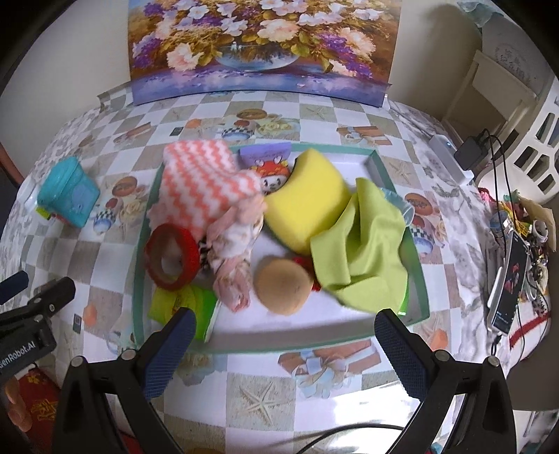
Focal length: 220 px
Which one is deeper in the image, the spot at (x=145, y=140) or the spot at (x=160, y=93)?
The spot at (x=160, y=93) is deeper.

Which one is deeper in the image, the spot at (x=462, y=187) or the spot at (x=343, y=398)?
The spot at (x=462, y=187) is deeper.

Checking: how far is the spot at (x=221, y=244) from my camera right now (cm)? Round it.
It's roughly 17 centimetres from the lens.

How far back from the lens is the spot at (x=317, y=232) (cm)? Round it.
The camera is 19 centimetres from the spot at (x=317, y=232).

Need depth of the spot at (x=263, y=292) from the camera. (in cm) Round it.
Looks like 19 centimetres.

